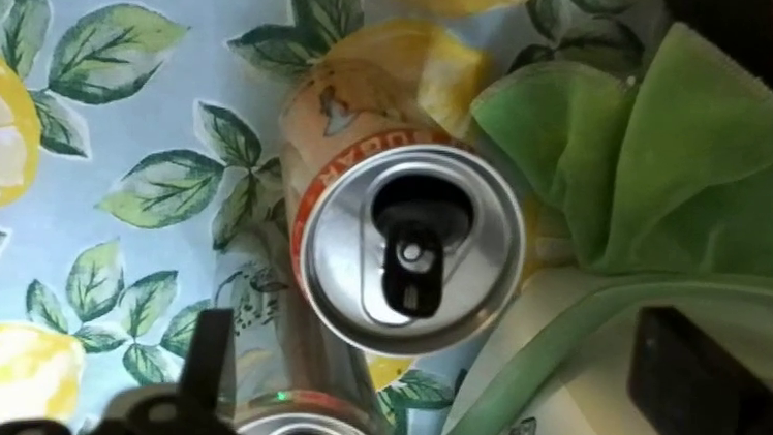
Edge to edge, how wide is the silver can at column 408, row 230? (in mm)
53 millimeters
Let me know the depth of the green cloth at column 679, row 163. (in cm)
28.4 centimeters
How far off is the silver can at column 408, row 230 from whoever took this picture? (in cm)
17.4 centimeters
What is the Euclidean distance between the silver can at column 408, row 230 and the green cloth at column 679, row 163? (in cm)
16.3 centimeters
